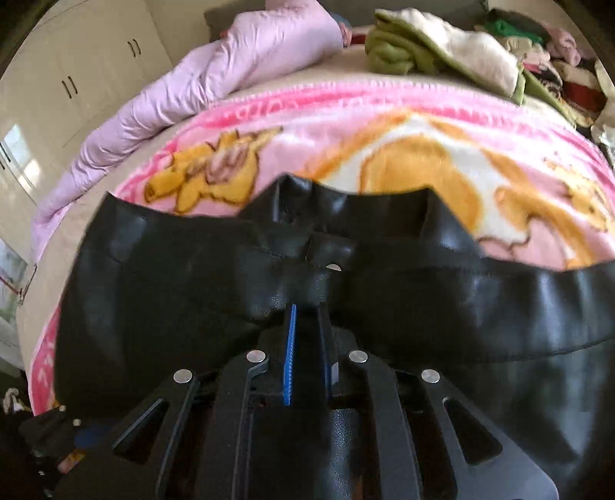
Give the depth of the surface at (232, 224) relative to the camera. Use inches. approx. 6.1 inches
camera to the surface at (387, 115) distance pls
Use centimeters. approx. 27.1 centimeters
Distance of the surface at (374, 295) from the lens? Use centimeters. approx. 11.7 centimeters
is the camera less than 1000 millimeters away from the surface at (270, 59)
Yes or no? yes
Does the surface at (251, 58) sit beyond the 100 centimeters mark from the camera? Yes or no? no
